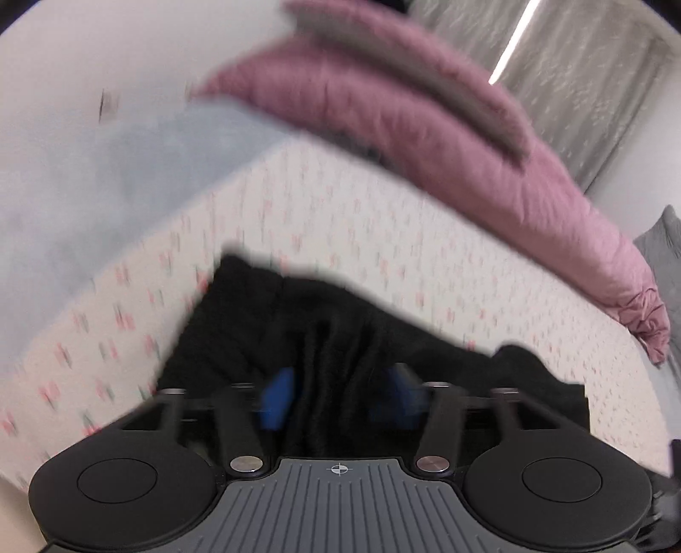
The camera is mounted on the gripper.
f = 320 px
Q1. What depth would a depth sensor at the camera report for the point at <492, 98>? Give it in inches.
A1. 20.4in.

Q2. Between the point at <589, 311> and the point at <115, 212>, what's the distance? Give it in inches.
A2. 38.8in.

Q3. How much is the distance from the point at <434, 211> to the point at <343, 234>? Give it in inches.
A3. 10.9in.

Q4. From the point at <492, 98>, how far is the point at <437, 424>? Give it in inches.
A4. 27.3in.

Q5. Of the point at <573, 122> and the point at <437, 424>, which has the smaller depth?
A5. The point at <437, 424>.

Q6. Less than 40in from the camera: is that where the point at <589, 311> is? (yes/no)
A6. Yes.

